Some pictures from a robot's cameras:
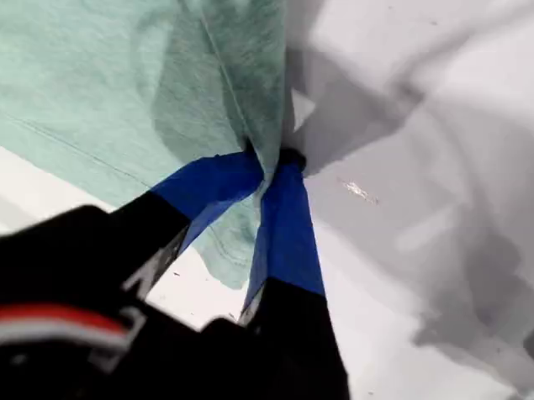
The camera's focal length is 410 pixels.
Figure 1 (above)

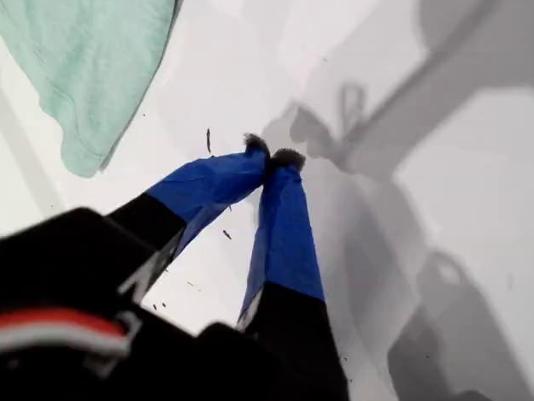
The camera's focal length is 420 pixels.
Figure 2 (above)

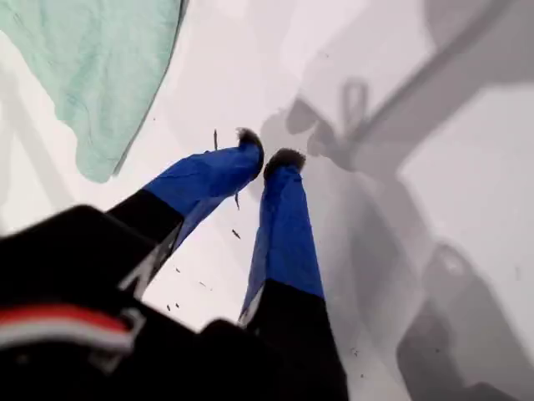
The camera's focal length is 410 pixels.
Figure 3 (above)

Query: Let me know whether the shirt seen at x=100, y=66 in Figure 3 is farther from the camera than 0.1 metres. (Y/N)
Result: Y
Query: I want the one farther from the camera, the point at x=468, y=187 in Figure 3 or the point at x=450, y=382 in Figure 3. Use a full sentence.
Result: Of the point at x=468, y=187 in Figure 3 and the point at x=450, y=382 in Figure 3, the one sitting further away is the point at x=450, y=382 in Figure 3.
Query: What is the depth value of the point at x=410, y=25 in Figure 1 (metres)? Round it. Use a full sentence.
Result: The range from the camera to the point at x=410, y=25 in Figure 1 is 0.12 metres.
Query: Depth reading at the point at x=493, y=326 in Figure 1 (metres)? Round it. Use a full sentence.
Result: The distance between the lens and the point at x=493, y=326 in Figure 1 is 0.18 metres.
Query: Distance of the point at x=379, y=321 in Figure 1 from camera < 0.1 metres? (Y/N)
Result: N
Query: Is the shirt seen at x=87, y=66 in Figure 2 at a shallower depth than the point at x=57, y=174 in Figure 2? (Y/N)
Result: Y
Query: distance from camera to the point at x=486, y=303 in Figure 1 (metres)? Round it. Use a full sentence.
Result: By my estimate, the point at x=486, y=303 in Figure 1 is 0.17 metres from the camera.
